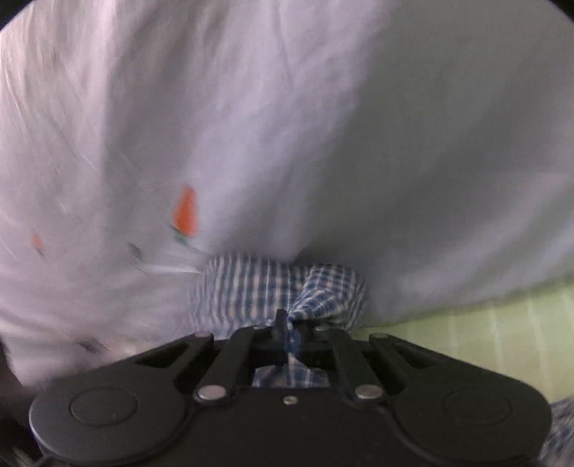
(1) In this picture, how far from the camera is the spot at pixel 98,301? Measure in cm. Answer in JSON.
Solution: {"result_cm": 38.9}
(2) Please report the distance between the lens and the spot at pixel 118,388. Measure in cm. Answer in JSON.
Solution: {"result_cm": 4.9}
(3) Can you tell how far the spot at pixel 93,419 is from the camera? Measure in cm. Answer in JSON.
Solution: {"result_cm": 3.6}
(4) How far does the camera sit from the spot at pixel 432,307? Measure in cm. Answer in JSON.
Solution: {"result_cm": 20.6}
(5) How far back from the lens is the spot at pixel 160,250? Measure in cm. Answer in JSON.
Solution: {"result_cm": 24.7}
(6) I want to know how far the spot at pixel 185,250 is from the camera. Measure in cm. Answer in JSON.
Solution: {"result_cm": 23.3}
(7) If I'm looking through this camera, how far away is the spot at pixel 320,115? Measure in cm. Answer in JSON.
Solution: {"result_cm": 12.8}
